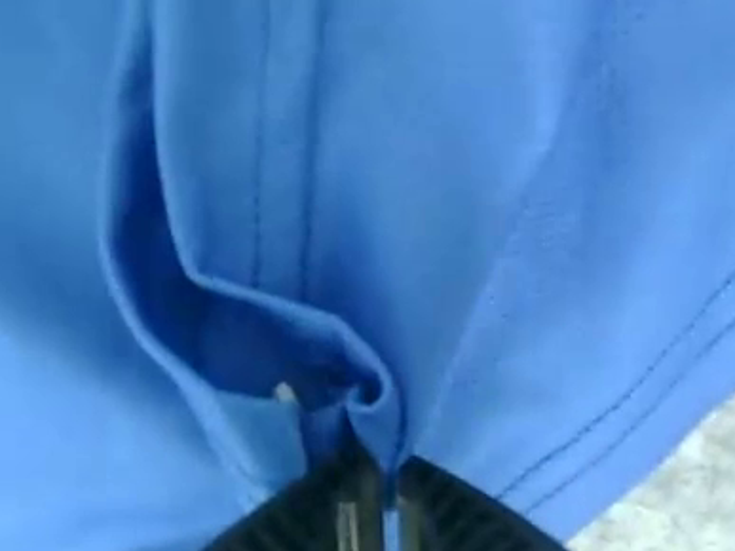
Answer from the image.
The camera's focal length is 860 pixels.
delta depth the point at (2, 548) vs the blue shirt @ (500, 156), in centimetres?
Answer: 3.2 centimeters farther.
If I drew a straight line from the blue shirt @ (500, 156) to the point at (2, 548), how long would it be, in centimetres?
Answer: About 10.4 centimeters, straight-line.
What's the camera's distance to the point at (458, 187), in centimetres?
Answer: Approximately 11.6 centimeters.
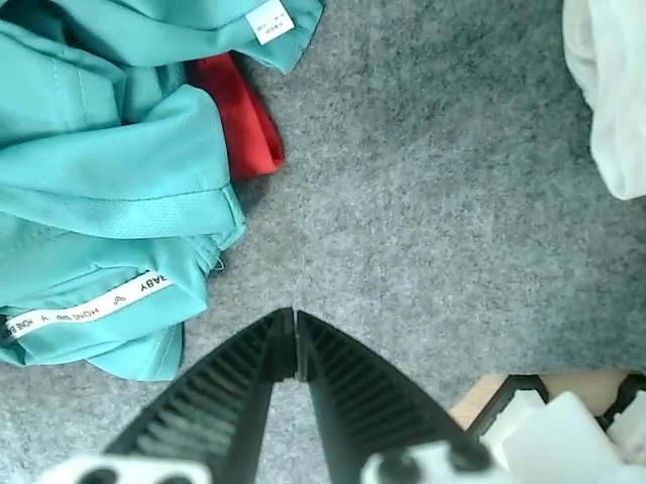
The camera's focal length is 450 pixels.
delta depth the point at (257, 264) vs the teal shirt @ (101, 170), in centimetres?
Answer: 6.5 centimeters farther.
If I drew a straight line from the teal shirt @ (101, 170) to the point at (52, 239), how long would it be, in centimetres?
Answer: About 4.4 centimeters, straight-line.
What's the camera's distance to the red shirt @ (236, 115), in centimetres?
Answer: Approximately 18.6 centimeters.
